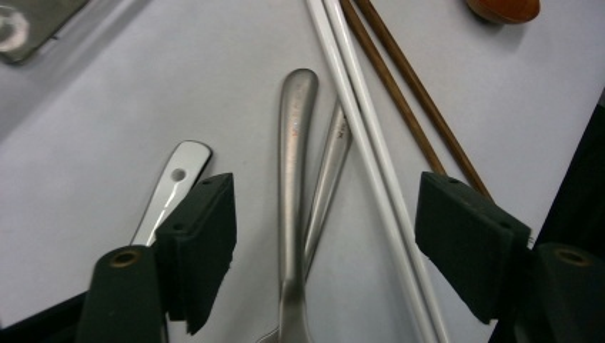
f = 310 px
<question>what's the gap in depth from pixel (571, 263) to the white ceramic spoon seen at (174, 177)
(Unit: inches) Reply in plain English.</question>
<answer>The white ceramic spoon seen at (174, 177) sits 3.2 in further back.</answer>
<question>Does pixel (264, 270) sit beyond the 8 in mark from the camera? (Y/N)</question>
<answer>N</answer>
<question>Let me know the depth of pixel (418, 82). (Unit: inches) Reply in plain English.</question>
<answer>About 6.6 in from the camera.</answer>
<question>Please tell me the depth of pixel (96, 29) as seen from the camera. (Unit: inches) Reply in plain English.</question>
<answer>6.4 in.</answer>
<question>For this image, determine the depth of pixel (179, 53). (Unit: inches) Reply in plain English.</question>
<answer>Estimated at 6.4 in.</answer>
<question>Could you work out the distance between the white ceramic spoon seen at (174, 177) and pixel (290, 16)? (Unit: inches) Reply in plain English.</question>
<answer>Around 4.3 in, point to point.</answer>
